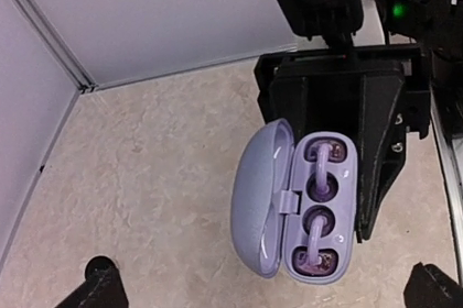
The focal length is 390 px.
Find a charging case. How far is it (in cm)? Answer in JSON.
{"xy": [275, 206], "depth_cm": 14.3}
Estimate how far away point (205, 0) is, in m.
0.713
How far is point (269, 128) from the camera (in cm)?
14.8
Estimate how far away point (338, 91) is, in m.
0.203
